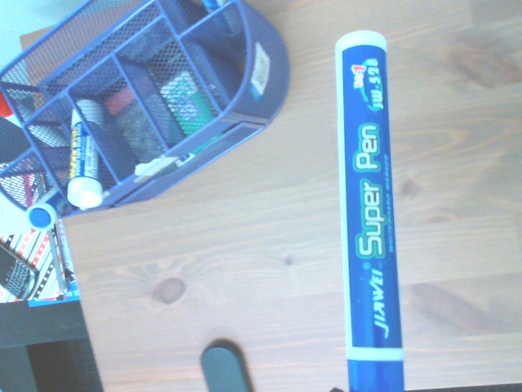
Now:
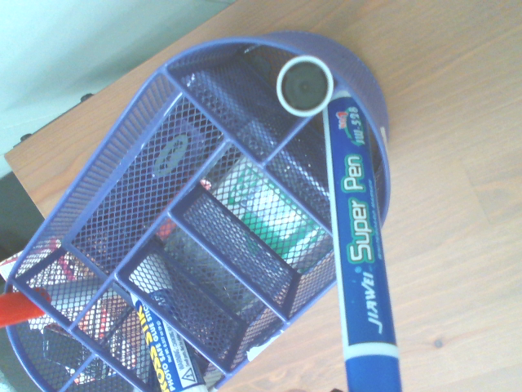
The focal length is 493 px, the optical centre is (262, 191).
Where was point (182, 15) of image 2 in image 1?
out of view
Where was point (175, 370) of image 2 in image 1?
[84, 165]
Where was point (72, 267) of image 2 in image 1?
[41, 101]
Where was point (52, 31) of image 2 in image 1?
out of view
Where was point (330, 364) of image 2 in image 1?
[207, 262]
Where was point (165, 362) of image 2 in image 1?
[79, 159]
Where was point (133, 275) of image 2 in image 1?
[79, 100]
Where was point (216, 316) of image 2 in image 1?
[127, 158]
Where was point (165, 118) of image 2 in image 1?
[139, 12]
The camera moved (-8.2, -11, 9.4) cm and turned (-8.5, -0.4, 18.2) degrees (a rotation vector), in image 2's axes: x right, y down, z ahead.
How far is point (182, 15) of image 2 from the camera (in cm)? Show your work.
In image 1: out of view, so can't triangulate
Depth ≈ 35.5 cm
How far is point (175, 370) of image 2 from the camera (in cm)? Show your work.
In image 1: (84, 165)
Lens distortion: small
Corrected for the turn = (84, 165) rotated by (8.5, 0.4, -18.2) degrees = (75, 149)
Parallax in y = 149 − 370 = -221 px
Pixels from centre = 149 − 191 = -42 px
Depth = (focal length × move down − pixels from centre × move ahead) ÷ parallax = (493 × (-11) − (-42) × 9.4) ÷ (-221) = (-5423 − (-394.8)) ÷ (-221) = -5028.2 ÷ (-221) = 22.8 cm
